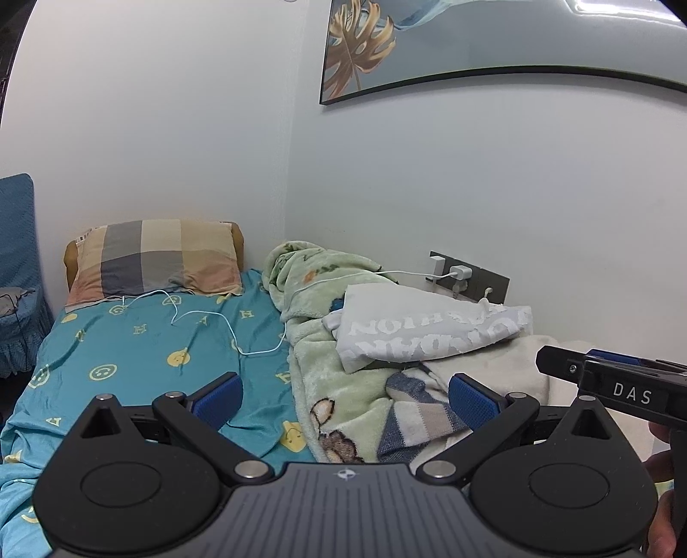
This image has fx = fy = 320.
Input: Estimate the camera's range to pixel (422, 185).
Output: 88.3 cm
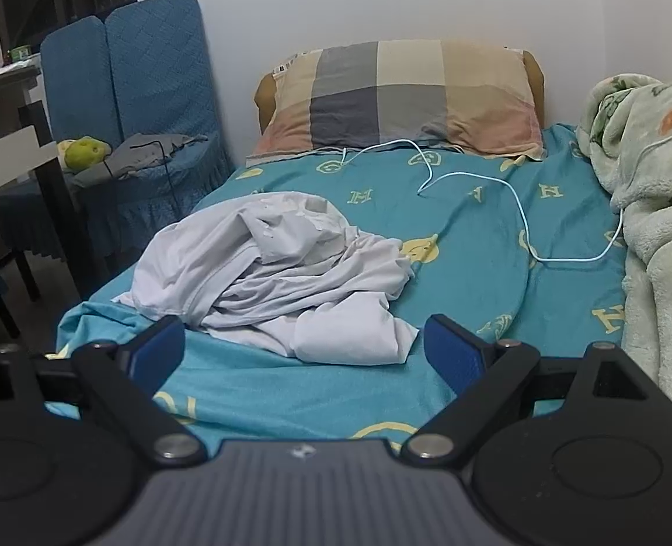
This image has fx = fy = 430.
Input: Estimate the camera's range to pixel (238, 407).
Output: 35.8 cm
